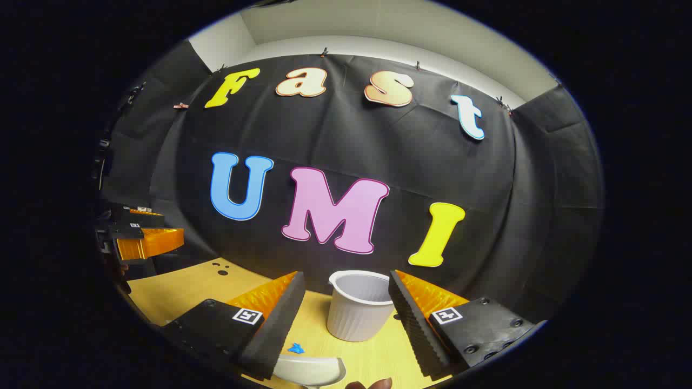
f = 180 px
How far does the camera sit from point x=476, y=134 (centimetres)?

43.6

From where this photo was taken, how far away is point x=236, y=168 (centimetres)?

47.8

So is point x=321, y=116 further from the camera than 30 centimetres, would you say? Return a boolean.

true

